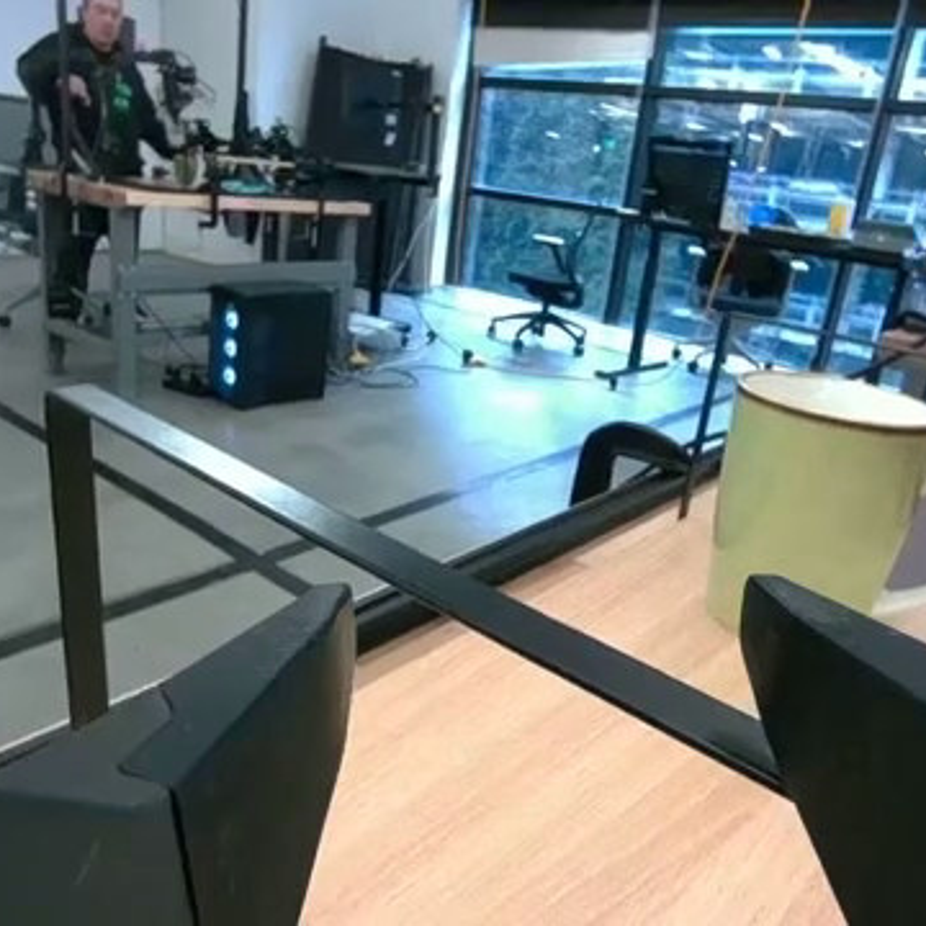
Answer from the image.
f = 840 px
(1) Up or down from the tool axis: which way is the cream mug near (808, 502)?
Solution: It's down.
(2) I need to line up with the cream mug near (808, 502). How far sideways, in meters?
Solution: It comes to 0.137 m to the right.
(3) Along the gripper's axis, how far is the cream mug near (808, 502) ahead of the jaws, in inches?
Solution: It's 9.4 in.
